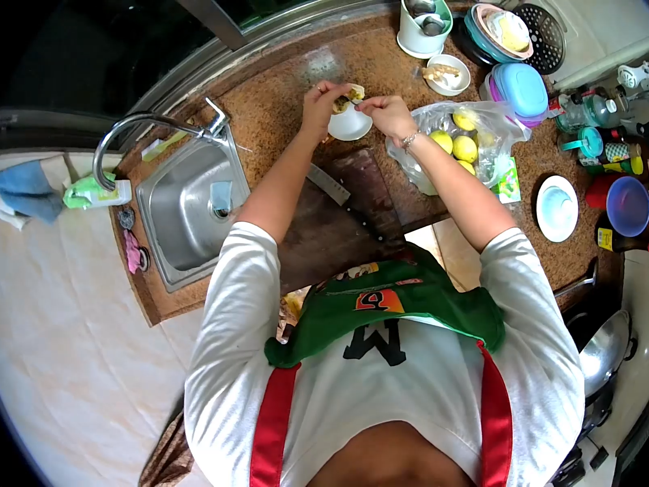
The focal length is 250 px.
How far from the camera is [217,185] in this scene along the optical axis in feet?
2.709

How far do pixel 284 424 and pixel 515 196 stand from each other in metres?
0.607

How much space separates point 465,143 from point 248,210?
45.4 centimetres

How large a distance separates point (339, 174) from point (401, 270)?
25.4 cm

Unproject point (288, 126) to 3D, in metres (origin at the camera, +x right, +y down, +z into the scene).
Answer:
(-0.094, -0.282, 0.555)

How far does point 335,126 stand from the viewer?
19.87 inches

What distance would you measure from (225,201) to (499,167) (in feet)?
2.714

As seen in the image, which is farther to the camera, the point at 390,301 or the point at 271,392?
the point at 390,301

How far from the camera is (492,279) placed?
0.263m

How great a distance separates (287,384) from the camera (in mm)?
177

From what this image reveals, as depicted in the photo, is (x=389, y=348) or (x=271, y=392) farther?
(x=389, y=348)

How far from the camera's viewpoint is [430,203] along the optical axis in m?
0.534

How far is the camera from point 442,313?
22.9cm

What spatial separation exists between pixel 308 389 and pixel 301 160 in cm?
32.6

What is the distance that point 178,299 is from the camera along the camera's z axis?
71.0cm

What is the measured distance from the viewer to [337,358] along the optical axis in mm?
210

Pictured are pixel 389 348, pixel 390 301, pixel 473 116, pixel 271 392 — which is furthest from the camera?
pixel 473 116

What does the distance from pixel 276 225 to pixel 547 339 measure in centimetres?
36.8

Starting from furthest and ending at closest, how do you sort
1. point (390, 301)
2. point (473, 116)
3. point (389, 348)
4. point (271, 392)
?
point (473, 116)
point (390, 301)
point (389, 348)
point (271, 392)

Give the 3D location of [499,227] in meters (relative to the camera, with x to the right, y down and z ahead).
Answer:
(0.238, -0.024, 0.278)

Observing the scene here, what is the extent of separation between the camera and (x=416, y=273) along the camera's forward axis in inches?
14.50

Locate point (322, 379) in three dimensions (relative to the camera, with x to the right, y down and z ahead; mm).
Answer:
(-4, 112, 184)

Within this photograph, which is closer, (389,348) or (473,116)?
(389,348)
